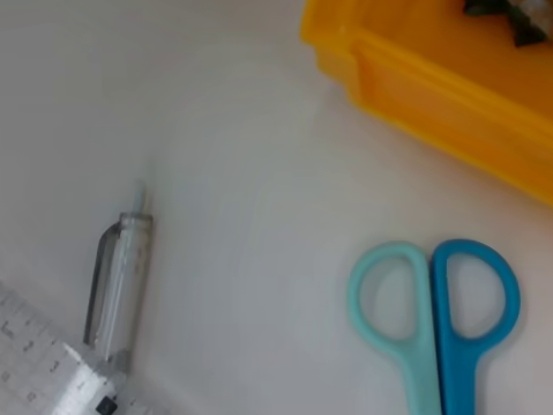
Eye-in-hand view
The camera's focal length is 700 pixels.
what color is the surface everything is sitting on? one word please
white
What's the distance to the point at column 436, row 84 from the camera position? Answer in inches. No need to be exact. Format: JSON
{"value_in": 7}
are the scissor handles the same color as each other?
no, one is a light teal and the other is a darker blue.
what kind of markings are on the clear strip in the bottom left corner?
it has numbers and small measuring lines printed on it.
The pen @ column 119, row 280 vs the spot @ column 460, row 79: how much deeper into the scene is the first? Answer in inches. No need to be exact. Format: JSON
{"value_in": 2}
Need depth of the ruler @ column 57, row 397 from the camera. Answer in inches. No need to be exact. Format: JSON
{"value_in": 9}
